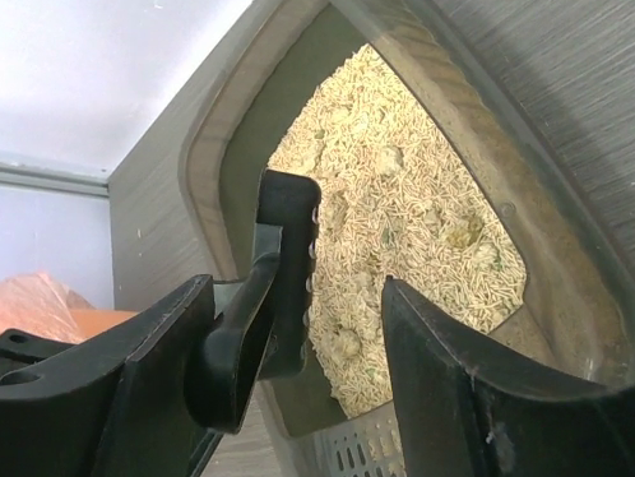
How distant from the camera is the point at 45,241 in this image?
0.839 meters

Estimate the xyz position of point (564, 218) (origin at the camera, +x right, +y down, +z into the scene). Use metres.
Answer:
(0.109, -0.009, 0.223)

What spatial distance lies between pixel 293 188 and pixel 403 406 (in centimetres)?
12.0

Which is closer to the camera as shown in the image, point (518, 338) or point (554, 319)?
point (554, 319)

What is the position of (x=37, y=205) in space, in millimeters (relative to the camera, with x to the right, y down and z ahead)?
(-487, -56, 852)

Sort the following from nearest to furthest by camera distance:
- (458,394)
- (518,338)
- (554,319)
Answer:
(458,394), (554,319), (518,338)

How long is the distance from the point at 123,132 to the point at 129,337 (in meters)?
0.777

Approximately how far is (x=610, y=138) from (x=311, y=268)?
18.9 cm

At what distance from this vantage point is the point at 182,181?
0.417 metres

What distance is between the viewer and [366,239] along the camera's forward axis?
37.8 cm

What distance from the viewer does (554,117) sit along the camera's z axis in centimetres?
30.6

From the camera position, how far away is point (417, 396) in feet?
0.349

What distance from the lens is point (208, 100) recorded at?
395 millimetres

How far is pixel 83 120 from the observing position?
2.479 feet

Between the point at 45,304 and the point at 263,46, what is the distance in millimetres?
360

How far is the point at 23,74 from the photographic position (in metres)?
0.644

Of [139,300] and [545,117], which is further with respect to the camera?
[139,300]

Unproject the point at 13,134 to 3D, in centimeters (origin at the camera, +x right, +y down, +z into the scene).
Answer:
(-47.4, -16.2, 75.9)

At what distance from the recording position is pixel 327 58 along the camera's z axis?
419mm

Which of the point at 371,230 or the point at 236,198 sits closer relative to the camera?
the point at 371,230

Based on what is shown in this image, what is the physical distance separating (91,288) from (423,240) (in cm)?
70.3

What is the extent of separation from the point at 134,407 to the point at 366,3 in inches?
10.81

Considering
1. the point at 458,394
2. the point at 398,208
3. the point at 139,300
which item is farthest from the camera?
the point at 139,300
